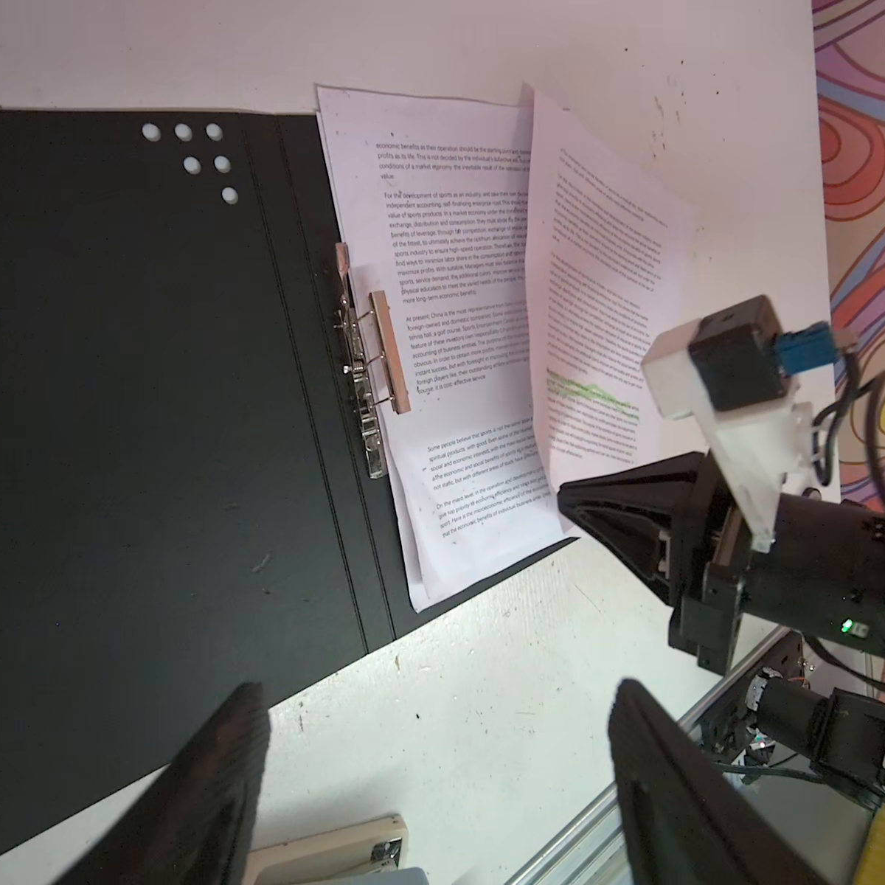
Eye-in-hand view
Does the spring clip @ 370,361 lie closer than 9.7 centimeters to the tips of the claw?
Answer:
No
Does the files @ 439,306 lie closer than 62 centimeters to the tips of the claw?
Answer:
Yes
